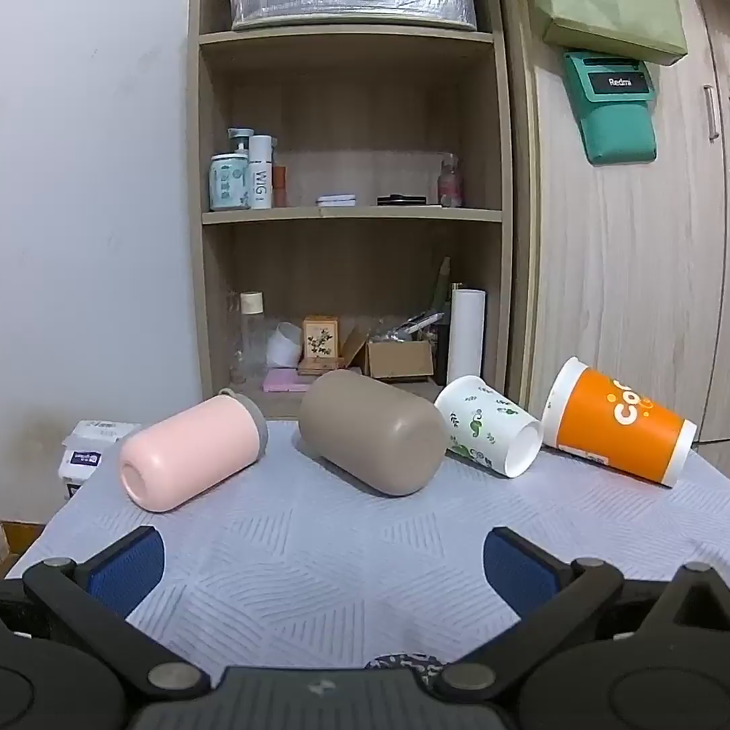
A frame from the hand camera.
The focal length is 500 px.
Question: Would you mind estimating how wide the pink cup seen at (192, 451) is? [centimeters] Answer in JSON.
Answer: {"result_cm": 6.1}

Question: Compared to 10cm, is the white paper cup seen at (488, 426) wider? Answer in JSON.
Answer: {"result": false}

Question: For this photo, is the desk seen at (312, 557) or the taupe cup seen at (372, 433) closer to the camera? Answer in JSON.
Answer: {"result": "desk"}

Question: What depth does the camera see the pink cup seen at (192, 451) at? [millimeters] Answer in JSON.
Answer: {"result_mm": 352}

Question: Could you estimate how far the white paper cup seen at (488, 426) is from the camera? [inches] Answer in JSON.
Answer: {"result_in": 15.1}

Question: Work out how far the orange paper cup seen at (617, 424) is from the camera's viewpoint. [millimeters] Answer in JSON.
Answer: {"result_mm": 367}

